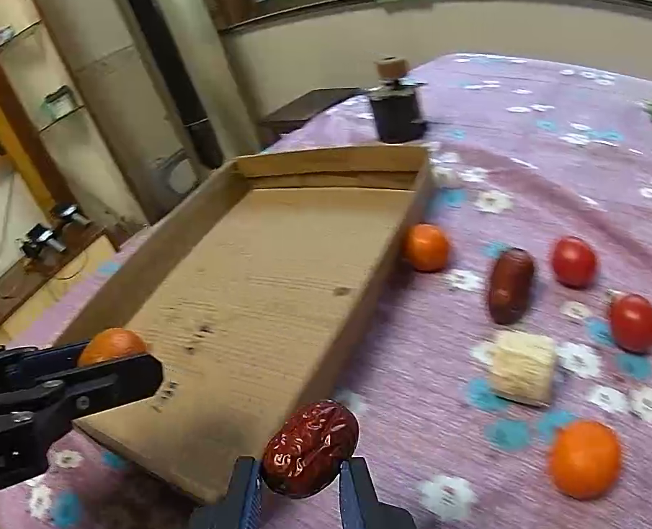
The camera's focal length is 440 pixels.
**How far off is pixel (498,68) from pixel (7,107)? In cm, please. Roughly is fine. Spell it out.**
one hundred eighty-nine centimetres

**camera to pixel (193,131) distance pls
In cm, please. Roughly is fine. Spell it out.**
one hundred ninety-four centimetres

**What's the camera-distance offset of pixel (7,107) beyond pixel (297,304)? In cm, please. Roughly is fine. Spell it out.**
one hundred twenty-one centimetres

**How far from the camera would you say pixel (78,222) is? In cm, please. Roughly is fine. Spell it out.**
one hundred seventy-five centimetres

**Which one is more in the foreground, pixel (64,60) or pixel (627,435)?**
pixel (627,435)

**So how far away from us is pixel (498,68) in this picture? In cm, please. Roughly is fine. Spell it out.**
sixty-four centimetres

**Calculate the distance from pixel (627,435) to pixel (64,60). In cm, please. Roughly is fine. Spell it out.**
two hundred seventeen centimetres

